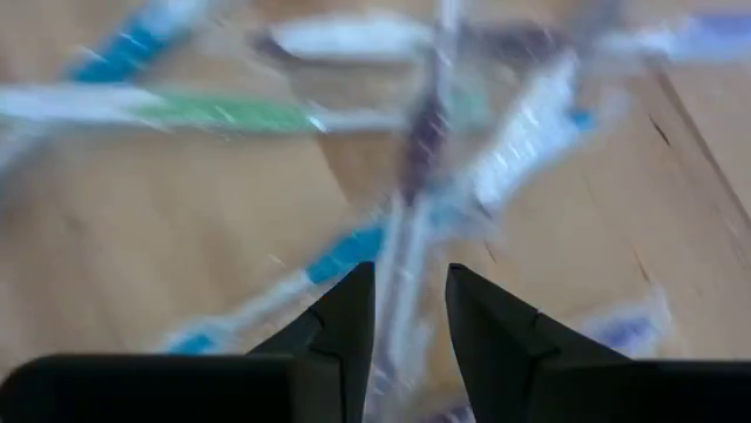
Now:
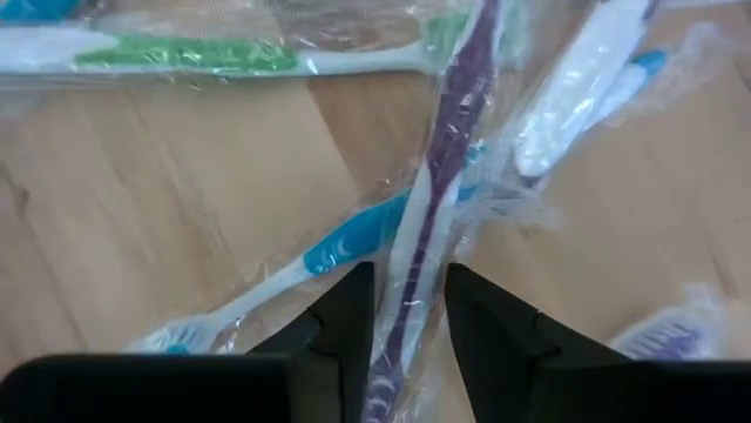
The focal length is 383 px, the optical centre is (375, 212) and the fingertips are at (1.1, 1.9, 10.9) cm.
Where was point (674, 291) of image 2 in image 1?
[612, 297]
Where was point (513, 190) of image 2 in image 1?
[475, 217]
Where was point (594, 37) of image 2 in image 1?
[532, 99]
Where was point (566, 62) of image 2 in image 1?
[510, 119]
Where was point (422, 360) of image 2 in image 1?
[410, 359]
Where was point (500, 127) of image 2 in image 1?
[462, 168]
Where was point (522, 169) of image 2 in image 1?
[482, 201]
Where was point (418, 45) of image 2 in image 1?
[401, 110]
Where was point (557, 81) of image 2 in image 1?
[505, 132]
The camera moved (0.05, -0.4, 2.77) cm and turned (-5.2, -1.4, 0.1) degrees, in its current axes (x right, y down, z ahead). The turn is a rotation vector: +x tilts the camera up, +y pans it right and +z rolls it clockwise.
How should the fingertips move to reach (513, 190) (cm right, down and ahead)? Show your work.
In image 1: (475, 217)
Lens distortion: small
Without the rotation = (475, 217) rotated by (5.2, 1.4, -0.1) degrees = (485, 182)
Disparity in x = 485 − 513 = -28 px
Pixels from centre = 485 − 375 = 110 px
Depth = (focal length × move right − pixels from centre × move ahead) ÷ disparity = (383 × 0.05 − 110 × 2.77) ÷ (-28) = (19.15 − 304.7) ÷ (-28) = -285.55 ÷ (-28) = 10.2 cm
Right of the camera = (x − centre x) × depth ÷ focal length = (513 − 375) × 10.2 ÷ 383 = 3.7 cm
Down from the camera = (y − centre y) × depth ÷ focal length = (190 − 212) × 10.2 ÷ 383 = -0.6 cm
Offset = (right, down, depth) − fingertips = (3.7, -0.6, 10.2) − (1.1, 1.9, 10.9) = (2.6, -2.5, -0.7) cm
Between the fingers? no
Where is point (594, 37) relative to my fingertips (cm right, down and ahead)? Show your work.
In image 1: (532, 99)
Lens distortion: small
Without the rotation = (532, 99) rotated by (5.2, 1.4, -0.1) degrees = (548, 58)
Disparity in x = 548 − 594 = -46 px
Pixels from centre = 548 − 375 = 173 px
Depth = (focal length × move right − pixels from centre × move ahead) ÷ disparity = (383 × 0.05 − 173 × 2.77) ÷ (-46) = (19.15 − 479.21) ÷ (-46) = -460.06 ÷ (-46) = 10.0 cm
Right of the camera = (x − centre x) × depth ÷ focal length = (594 − 375) × 10.0 ÷ 383 = 5.7 cm
Down from the camera = (y − centre y) × depth ÷ focal length = (37 − 212) × 10.0 ÷ 383 = -4.6 cm
Offset = (right, down, depth) − fingertips = (5.7, -4.6, 10.0) − (1.1, 1.9, 10.9) = (4.6, -6.5, -0.9) cm
Between the fingers? no
